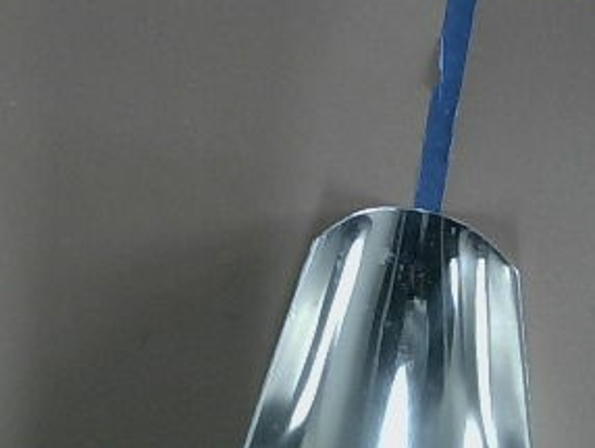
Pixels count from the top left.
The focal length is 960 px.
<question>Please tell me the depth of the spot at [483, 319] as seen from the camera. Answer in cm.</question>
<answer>approximately 31.9 cm</answer>
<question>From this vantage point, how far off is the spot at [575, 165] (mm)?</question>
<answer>approximately 327 mm</answer>
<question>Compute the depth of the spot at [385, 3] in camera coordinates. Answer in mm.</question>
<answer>approximately 329 mm</answer>
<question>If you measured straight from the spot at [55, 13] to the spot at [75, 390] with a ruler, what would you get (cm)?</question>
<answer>approximately 13.5 cm</answer>
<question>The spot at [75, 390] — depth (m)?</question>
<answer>approximately 0.354 m</answer>
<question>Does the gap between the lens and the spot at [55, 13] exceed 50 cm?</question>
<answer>no</answer>
